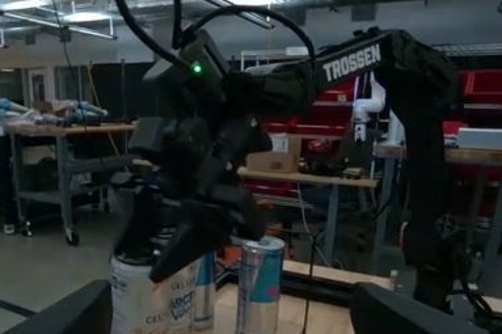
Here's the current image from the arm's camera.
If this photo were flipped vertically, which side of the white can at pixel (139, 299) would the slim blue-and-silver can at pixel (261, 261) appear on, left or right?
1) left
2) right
2) right

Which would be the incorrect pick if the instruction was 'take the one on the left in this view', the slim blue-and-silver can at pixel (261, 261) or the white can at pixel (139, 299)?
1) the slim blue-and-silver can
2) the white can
1) the slim blue-and-silver can

